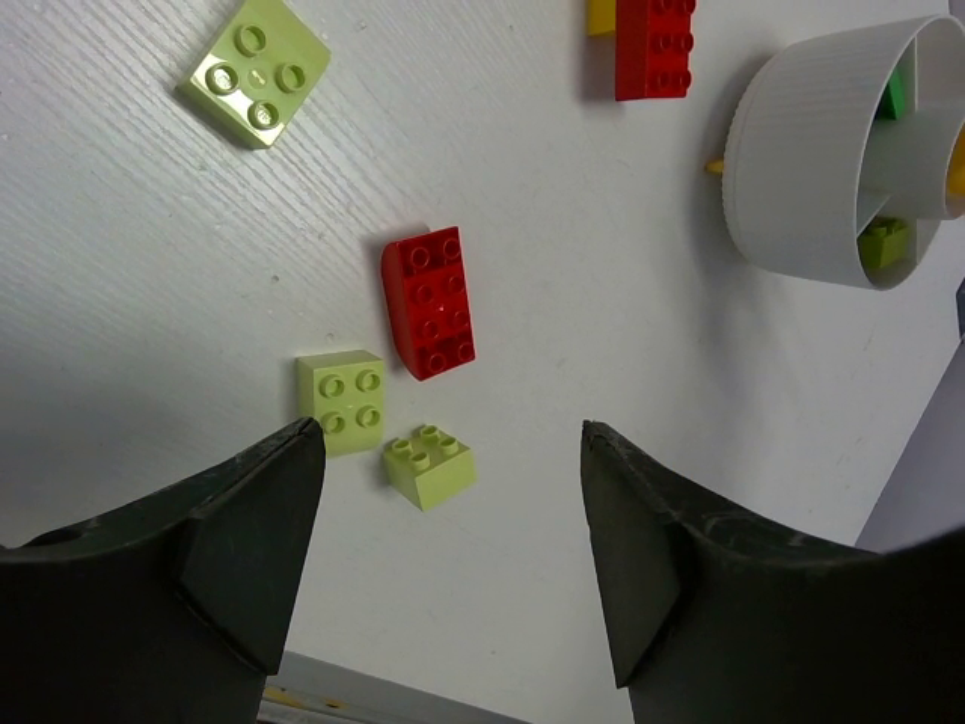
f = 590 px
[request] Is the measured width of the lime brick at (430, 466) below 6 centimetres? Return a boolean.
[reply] true
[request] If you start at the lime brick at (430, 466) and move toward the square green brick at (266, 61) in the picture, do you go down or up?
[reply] up
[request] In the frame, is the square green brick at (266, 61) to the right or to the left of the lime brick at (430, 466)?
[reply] left
